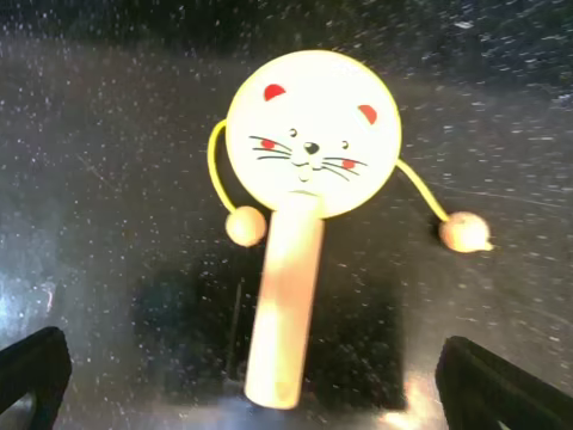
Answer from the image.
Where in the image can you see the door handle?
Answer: I can't see the door handle here.
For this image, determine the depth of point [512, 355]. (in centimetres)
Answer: I'd estimate 12.4 centimeters.
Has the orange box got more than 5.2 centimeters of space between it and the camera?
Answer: There isn't an orange box in this view.
